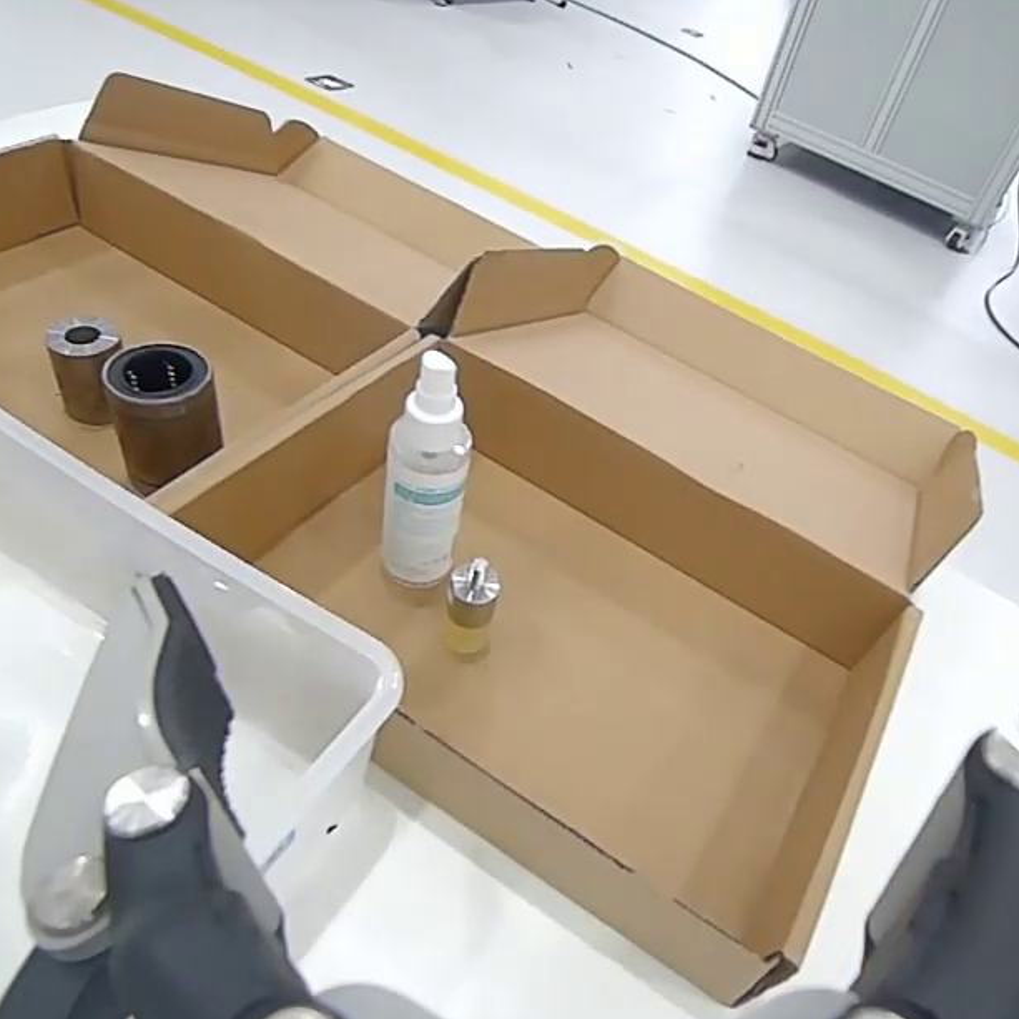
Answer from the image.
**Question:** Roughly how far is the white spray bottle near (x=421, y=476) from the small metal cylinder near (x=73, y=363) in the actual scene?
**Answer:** About 22.0 centimetres.

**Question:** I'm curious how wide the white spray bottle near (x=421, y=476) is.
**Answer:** About 4.0 centimetres.

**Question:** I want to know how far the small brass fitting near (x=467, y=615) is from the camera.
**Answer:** About 39.5 centimetres.

